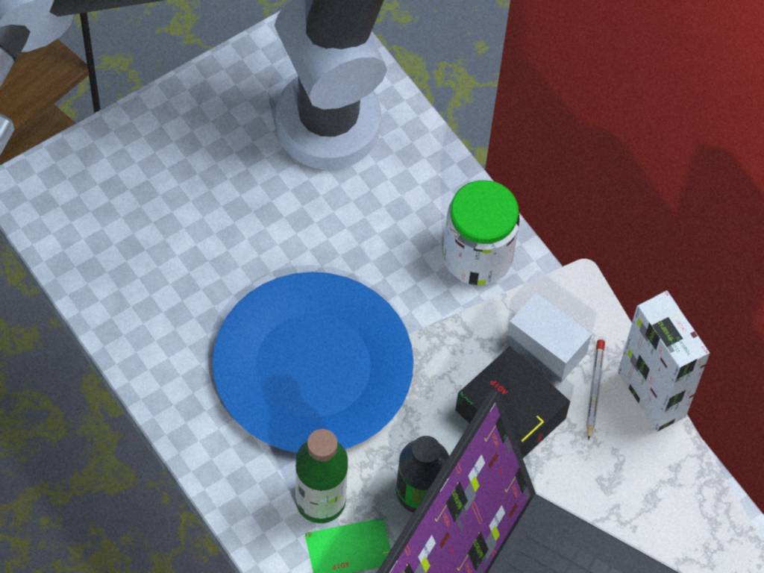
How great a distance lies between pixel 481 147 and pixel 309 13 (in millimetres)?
1285

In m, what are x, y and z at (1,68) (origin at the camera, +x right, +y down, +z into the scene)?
(-0.408, -0.234, 2.485)

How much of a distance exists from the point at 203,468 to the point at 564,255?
109.8 cm

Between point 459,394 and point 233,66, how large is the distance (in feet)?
1.679

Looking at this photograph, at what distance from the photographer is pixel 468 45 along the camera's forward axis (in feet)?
12.632

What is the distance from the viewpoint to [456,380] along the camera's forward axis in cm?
255.4

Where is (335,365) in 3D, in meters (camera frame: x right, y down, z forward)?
(-0.051, 0.087, 2.552)

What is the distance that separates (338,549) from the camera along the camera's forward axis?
245.9 cm

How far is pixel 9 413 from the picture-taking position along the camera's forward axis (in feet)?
11.549

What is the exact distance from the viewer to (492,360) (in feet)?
8.420

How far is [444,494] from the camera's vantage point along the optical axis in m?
2.294

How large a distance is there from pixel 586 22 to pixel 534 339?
0.613 metres

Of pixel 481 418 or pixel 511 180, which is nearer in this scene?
pixel 481 418

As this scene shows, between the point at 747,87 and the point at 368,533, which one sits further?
the point at 747,87

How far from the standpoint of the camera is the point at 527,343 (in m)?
2.541

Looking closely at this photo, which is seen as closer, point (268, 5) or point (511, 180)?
point (511, 180)

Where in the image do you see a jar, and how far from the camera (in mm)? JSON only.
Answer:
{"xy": [480, 232], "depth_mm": 2513}

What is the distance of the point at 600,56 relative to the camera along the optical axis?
2.997 meters

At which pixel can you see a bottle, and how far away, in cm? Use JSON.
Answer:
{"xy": [418, 470], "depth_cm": 240.1}
